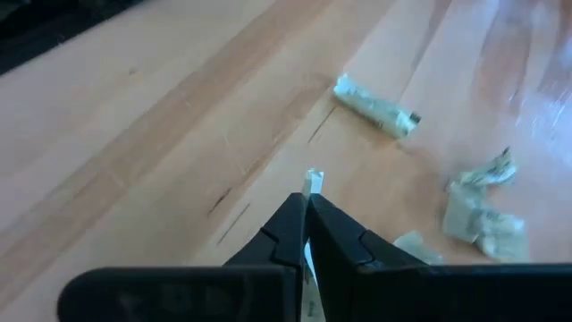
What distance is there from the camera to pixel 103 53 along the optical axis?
0.571 feet

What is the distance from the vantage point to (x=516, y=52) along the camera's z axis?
0.27 metres

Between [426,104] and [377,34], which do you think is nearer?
[426,104]

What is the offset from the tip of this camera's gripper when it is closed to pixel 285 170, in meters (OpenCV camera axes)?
(-0.010, -0.013, 0.051)

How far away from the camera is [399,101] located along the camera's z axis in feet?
0.68

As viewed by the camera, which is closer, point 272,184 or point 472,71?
point 272,184

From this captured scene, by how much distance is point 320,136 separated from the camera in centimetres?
17.6

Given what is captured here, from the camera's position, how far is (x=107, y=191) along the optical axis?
0.444 ft

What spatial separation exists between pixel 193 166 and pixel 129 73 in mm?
73

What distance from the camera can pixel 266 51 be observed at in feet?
0.67

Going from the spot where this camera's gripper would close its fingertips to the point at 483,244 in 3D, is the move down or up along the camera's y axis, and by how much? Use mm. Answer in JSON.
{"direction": "down", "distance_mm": 27}

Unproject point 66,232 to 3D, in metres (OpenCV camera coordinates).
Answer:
(-0.094, 0.031, 0.124)

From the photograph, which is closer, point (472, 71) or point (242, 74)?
point (242, 74)

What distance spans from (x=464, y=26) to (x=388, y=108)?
0.17 m

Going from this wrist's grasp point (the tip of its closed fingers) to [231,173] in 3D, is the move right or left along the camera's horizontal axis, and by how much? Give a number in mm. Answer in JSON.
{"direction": "left", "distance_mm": 39}

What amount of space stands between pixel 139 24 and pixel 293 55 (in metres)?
0.10

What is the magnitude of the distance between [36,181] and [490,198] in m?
0.25

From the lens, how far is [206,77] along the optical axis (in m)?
0.18

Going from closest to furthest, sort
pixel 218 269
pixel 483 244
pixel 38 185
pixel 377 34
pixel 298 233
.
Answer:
pixel 218 269 < pixel 298 233 < pixel 38 185 < pixel 483 244 < pixel 377 34

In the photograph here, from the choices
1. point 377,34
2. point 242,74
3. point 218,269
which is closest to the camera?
point 218,269

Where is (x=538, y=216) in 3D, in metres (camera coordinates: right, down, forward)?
(0.159, 0.035, 0.181)

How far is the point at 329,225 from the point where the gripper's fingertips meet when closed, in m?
0.03

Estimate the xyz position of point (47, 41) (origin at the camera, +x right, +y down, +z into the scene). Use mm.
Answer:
(-138, -69, 168)

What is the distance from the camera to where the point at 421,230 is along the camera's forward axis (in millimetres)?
159

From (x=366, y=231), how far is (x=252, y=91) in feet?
0.43

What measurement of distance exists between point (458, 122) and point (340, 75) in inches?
3.60

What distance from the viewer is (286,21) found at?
225 mm
